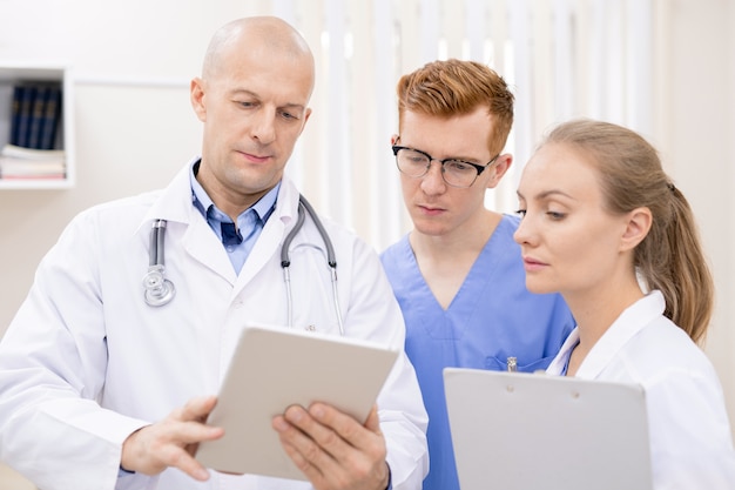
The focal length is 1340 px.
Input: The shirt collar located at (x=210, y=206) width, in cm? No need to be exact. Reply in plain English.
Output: The breadth of the shirt collar located at (x=210, y=206) is about 12 centimetres.
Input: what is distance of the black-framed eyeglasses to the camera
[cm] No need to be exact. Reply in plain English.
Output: Measured from the camera, the black-framed eyeglasses is 196 centimetres away.
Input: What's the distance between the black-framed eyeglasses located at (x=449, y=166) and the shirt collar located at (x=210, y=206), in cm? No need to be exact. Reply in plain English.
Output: As the crow flies, the black-framed eyeglasses located at (x=449, y=166) to the shirt collar located at (x=210, y=206) is 36 centimetres.
